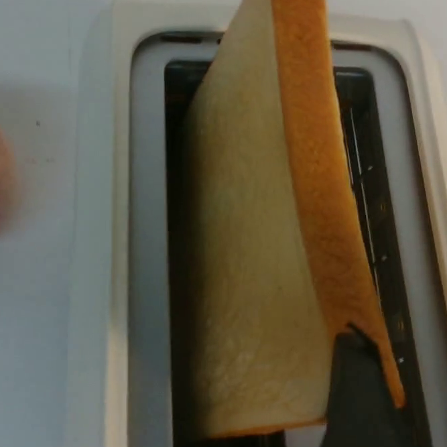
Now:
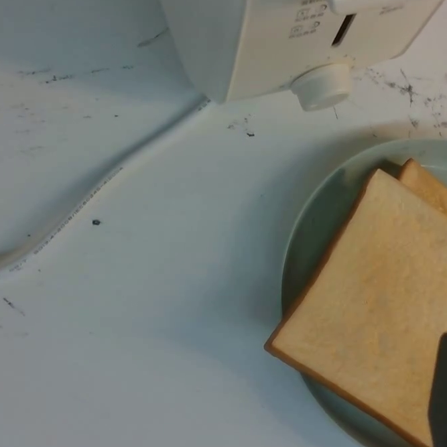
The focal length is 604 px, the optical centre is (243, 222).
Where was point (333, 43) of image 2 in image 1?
out of view
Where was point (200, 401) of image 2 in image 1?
out of view
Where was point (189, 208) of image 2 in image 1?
out of view
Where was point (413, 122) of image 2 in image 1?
out of view
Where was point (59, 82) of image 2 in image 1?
out of view
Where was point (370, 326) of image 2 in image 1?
out of view
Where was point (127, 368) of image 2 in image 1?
out of view
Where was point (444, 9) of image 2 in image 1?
out of view
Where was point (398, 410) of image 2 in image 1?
out of view
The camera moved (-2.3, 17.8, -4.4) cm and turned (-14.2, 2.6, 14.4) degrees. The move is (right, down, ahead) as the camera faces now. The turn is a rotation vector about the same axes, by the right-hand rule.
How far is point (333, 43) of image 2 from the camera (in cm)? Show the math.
Same point in image 1: out of view, so can't triangulate
Depth ≈ 29.7 cm
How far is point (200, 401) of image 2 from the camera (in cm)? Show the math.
Same point in image 1: out of view, so can't triangulate
Depth ≈ 33.0 cm
